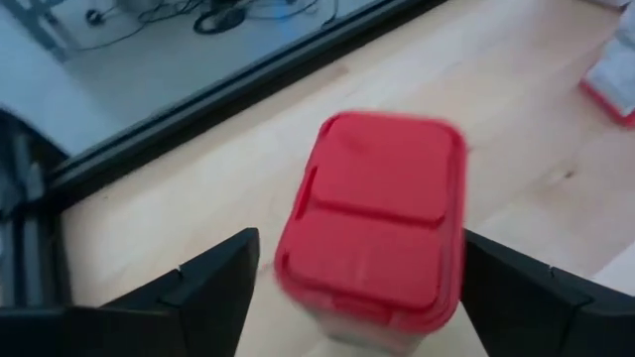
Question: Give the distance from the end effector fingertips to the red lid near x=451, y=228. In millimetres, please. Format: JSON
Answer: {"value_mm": 36}

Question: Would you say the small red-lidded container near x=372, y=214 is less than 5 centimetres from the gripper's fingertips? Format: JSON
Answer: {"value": true}

